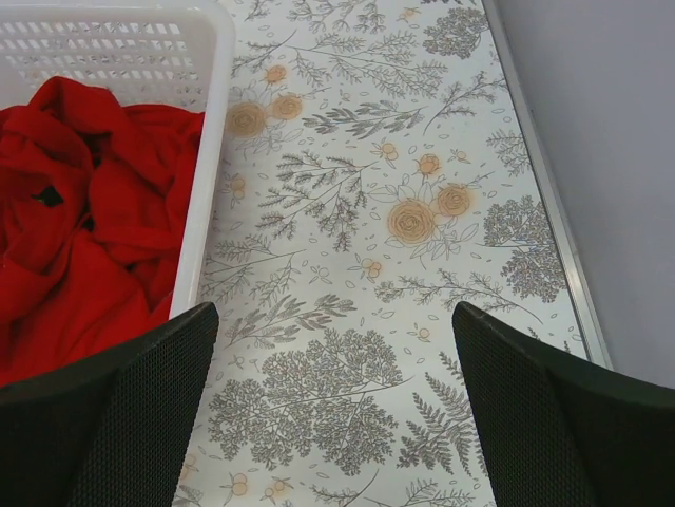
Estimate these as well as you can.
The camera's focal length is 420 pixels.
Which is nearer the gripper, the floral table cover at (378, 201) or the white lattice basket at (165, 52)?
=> The floral table cover is the nearer one.
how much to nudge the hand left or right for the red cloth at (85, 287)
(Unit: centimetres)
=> Estimate: 17.8 centimeters left.
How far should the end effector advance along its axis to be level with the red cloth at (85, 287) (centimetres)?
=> Around 9.0 centimeters forward.
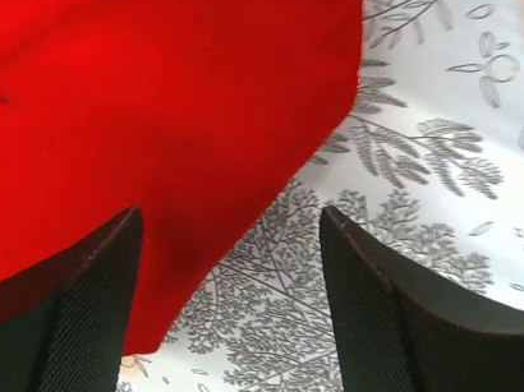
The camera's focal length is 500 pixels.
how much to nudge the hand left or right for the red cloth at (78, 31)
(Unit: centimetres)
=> Estimate: 4.6 centimeters left.
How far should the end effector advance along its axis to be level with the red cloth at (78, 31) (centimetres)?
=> Around 4.3 centimeters forward.
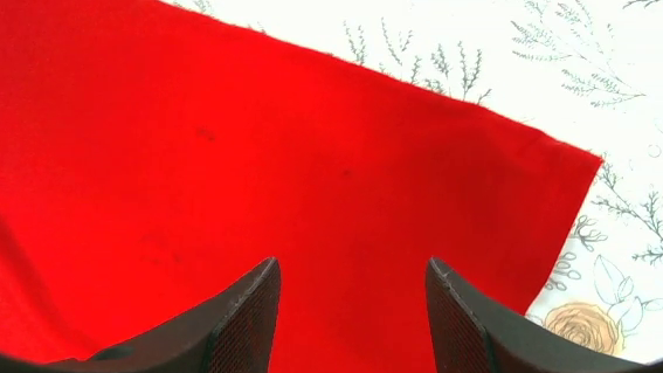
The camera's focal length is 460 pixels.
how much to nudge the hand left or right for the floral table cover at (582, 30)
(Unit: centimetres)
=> Estimate: 10.6 centimeters right.
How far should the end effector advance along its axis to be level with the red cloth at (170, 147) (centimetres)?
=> Around 11.3 centimeters forward.
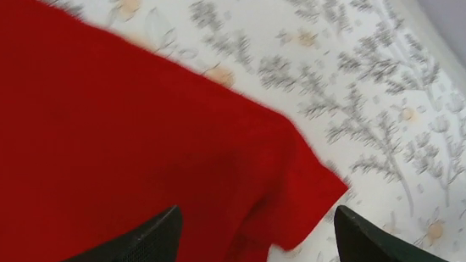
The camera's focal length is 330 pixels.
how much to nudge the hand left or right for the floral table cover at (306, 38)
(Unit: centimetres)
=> Estimate: 3.3 centimeters right.
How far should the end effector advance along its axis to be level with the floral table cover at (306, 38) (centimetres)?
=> Around 14.3 centimeters forward.
